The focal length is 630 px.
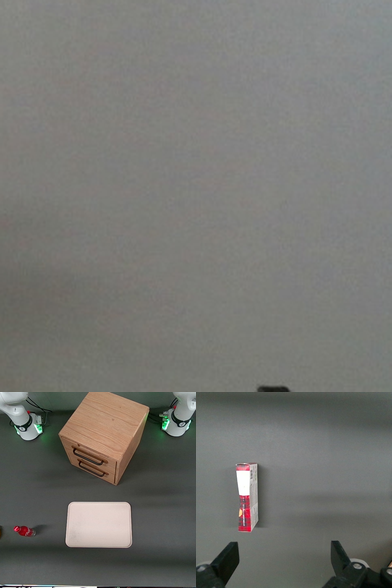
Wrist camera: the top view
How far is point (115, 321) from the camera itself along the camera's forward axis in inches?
22.78

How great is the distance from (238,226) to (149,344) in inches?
5.50

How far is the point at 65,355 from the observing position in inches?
22.97

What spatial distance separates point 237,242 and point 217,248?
0.018 m

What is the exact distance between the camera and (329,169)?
558 millimetres

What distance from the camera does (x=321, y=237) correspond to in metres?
0.572

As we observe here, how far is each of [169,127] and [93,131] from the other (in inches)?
2.60

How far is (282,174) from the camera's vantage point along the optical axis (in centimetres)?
55.6

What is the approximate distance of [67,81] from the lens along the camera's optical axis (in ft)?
1.724

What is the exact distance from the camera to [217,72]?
0.532 meters

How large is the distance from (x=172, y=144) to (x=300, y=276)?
6.51 inches

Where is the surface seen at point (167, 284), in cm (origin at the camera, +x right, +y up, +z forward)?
(-2.7, -8.0, 57.3)

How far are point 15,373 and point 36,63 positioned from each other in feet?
0.965

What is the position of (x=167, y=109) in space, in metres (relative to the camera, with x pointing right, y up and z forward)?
(-0.025, 0.074, 0.536)

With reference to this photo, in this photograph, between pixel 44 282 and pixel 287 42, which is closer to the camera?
pixel 287 42

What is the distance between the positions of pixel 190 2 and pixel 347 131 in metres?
0.172

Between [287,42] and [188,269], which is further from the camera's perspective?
[188,269]

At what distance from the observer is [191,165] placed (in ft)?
1.802

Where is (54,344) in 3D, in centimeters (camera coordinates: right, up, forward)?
(-13.4, -14.1, 58.0)

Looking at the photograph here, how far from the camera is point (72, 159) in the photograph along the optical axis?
1.775 feet

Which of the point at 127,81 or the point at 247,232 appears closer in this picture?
the point at 127,81
